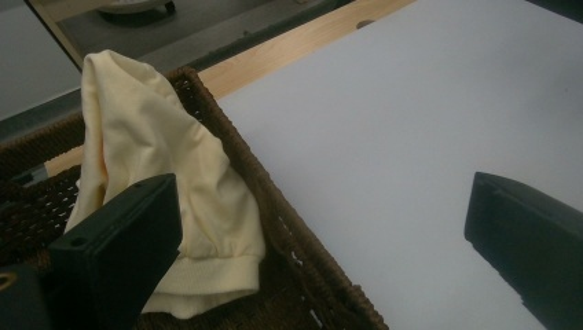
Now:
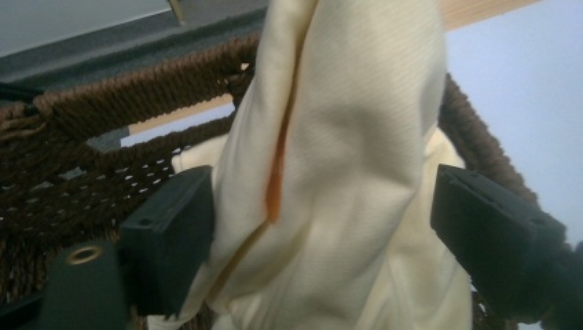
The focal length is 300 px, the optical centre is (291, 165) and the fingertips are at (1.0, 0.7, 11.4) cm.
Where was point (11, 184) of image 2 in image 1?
out of view
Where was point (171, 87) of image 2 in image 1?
[62, 135]
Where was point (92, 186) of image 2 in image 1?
[21, 214]
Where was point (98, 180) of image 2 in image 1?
[25, 208]
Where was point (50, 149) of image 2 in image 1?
out of view
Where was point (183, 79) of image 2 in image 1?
[69, 129]
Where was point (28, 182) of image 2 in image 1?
out of view
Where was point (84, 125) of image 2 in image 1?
[9, 167]
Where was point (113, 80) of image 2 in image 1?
[23, 136]
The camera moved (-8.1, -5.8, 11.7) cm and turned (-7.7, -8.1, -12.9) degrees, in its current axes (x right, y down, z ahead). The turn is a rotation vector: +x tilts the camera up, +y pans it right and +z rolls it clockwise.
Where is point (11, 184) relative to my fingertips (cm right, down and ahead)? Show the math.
Match in image 1: out of view, so can't triangulate
Depth ~ 15.8 cm
Right of the camera ~ -14.9 cm
Down from the camera ~ 1.1 cm
Offset = (right, down, depth) - fingertips = (-14.9, 1.1, 15.8) - (1.0, 0.7, 11.4) = (-15.9, 0.4, 4.4) cm
Would the fingertips close on that exact spot? no
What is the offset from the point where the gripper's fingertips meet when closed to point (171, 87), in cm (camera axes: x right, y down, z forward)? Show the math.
Match in image 1: (62, 135)
Lens distortion: small
Without the rotation = (62, 135) rotated by (7.7, 8.1, 12.9) degrees = (132, 55)
Parallax in x = 132 - 171 = -39 px
Pixels from centre = 132 - 291 = -159 px
Depth = (focal length * move right - pixels from centre * move ahead) / parallax = (300 * (-8.1) - (-159) * 11.7) / (-39) = (-2430 - (-1860.3)) / (-39) = -569.7 / (-39) = 14.6 cm
Right of the camera = (x - centre x) * depth / focal length = (171 - 291) * 14.6 / 300 = -5.8 cm
Down from the camera = (y - centre y) * depth / focal length = (87 - 165) * 14.6 / 300 = -3.8 cm
Offset = (right, down, depth) - fingertips = (-5.8, -3.8, 14.6) - (1.0, 0.7, 11.4) = (-6.8, -4.5, 3.2) cm
Would the fingertips close on that exact spot? no
